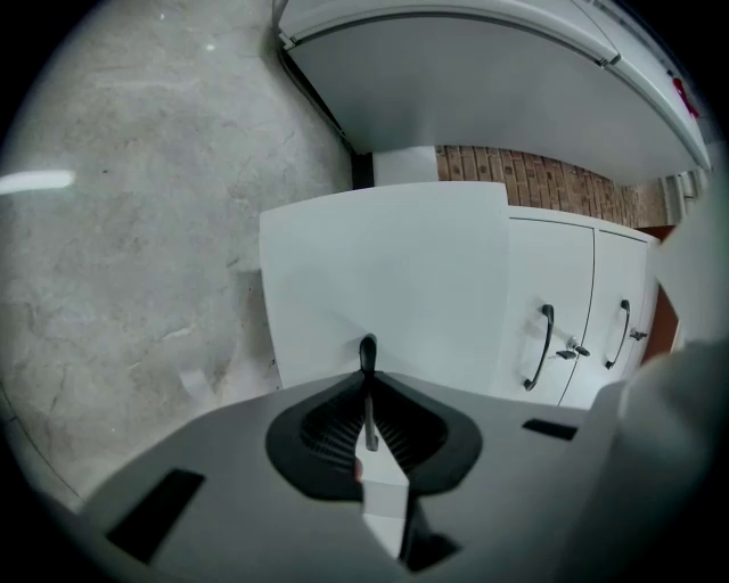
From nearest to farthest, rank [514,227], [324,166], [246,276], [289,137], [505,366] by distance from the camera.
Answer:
[514,227]
[505,366]
[246,276]
[289,137]
[324,166]

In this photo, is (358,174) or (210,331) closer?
(210,331)

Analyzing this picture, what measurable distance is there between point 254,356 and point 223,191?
0.715 ft

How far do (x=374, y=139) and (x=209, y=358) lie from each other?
2.398 feet

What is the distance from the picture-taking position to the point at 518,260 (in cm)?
13.7

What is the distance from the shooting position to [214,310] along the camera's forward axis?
0.509ft

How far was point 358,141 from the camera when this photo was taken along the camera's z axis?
49.7cm

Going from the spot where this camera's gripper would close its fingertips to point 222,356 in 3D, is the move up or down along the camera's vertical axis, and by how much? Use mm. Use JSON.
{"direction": "down", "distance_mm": 24}

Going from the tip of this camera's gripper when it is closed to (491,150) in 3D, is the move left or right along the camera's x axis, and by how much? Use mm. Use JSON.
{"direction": "right", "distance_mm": 518}

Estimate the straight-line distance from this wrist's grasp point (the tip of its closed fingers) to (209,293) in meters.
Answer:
0.187

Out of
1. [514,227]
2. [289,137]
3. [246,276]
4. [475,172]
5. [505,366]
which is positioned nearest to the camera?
[514,227]

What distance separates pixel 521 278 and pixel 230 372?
1.130 feet

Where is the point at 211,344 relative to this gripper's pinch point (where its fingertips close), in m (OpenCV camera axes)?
(-0.177, 0.006, 0.038)

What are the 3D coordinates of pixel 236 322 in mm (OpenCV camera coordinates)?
(-158, 40, 182)

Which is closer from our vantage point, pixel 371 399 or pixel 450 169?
pixel 371 399

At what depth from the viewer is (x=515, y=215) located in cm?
12.9

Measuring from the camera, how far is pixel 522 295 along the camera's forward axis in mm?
141

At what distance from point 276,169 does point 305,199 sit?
96 mm

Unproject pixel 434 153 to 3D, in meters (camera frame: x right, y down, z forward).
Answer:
(0.279, -0.546, 0.543)

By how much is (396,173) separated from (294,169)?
45.1 centimetres

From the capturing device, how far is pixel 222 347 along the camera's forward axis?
6.34 inches

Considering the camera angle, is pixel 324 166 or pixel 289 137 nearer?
pixel 289 137

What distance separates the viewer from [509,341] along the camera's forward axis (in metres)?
0.151

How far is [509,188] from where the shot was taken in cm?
50.2

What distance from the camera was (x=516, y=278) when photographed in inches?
5.52

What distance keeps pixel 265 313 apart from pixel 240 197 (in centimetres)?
16.5

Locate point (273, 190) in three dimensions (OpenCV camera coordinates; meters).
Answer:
(-0.146, -0.163, 0.237)
